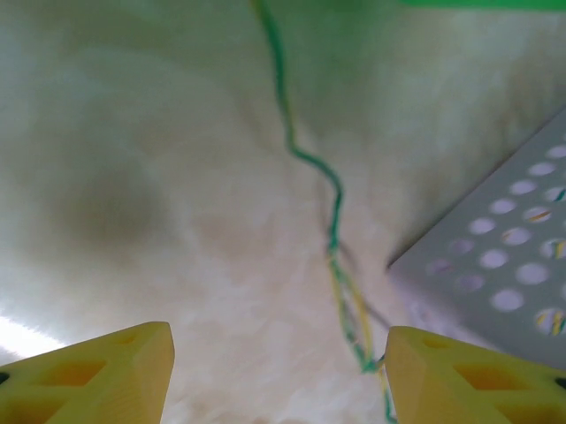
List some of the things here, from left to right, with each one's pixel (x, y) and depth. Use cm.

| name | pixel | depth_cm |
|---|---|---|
| green and yellow wire | [358, 335] | 17.6 |
| gray perforated basket | [491, 273] | 13.2 |

